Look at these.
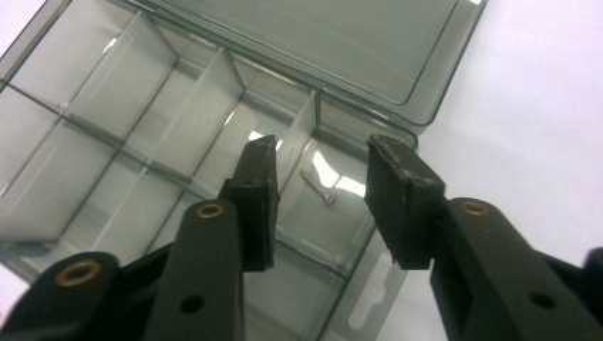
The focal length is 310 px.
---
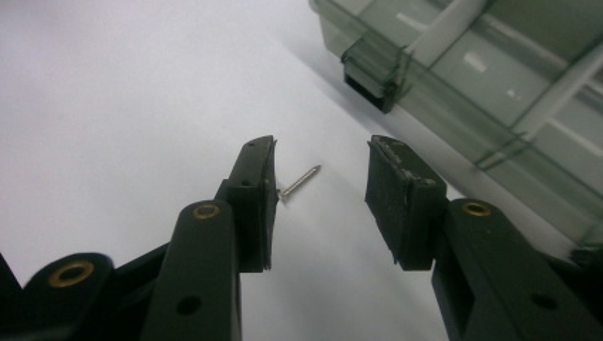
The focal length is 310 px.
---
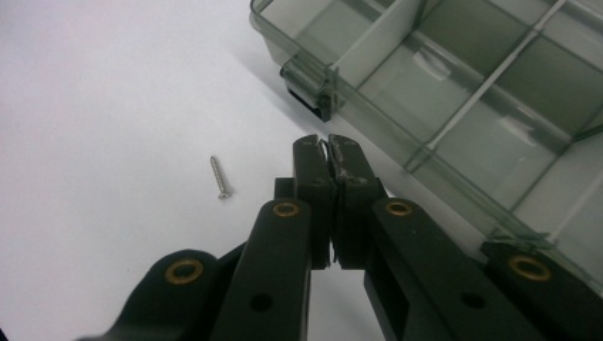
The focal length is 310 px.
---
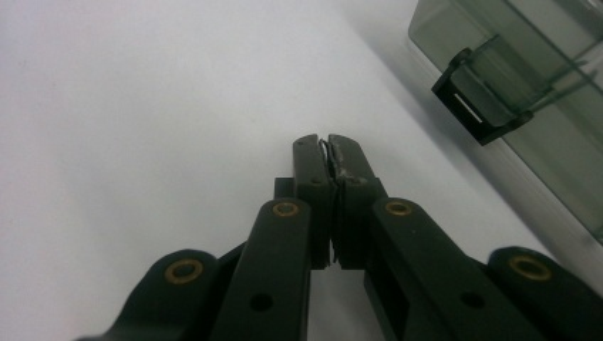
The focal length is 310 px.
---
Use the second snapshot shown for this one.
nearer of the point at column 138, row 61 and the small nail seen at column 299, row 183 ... The small nail seen at column 299, row 183.
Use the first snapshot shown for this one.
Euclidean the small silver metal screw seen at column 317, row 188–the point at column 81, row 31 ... 0.160m.
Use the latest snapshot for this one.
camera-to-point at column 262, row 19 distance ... 0.125m.
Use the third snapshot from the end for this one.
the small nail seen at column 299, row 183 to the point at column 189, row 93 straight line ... 0.081m.
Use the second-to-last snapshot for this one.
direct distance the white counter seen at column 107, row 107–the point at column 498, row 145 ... 0.213m.
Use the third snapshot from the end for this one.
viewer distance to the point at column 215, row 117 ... 0.164m.
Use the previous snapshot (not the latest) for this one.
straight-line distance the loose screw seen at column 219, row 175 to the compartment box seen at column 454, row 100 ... 0.127m.
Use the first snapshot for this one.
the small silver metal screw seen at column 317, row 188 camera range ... 0.167m.
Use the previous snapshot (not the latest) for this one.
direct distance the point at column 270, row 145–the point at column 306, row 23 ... 0.074m.
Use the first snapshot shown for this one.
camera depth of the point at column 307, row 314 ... 0.154m.
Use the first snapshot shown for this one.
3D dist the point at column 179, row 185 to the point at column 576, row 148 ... 0.211m.
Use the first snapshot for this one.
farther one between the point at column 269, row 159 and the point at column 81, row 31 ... The point at column 81, row 31.
